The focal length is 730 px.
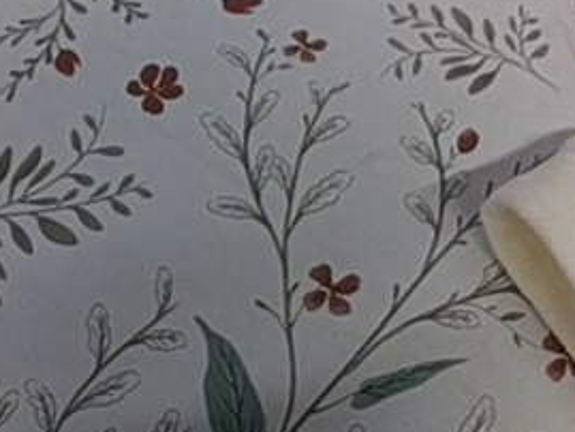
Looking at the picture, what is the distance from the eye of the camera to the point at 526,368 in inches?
6.74

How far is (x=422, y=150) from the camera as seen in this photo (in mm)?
197

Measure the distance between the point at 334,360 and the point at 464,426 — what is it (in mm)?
36

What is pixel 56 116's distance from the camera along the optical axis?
0.674 ft

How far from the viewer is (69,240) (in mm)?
189

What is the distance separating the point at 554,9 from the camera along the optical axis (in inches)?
8.53

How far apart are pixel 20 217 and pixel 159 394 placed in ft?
0.211

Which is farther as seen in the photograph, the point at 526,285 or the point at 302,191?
the point at 302,191

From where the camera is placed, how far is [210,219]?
0.191 metres

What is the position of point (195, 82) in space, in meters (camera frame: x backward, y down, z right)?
(-0.209, -0.039, -0.027)

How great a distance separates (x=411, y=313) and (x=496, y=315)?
22mm

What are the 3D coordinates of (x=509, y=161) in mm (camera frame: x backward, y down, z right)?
(-195, -15, 61)

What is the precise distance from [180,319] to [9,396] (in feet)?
0.160

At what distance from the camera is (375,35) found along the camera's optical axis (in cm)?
21.4

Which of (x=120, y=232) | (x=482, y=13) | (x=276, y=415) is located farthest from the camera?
(x=482, y=13)

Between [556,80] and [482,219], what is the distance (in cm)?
5.4

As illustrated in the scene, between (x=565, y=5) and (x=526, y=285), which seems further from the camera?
(x=565, y=5)

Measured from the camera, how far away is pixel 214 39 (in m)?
0.215

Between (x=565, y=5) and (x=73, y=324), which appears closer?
(x=73, y=324)

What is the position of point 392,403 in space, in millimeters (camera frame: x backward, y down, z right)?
(-169, 45, 25)

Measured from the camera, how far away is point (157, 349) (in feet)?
0.579

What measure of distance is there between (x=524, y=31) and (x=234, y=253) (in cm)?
11.3

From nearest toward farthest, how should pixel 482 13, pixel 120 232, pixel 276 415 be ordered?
pixel 276 415, pixel 120 232, pixel 482 13
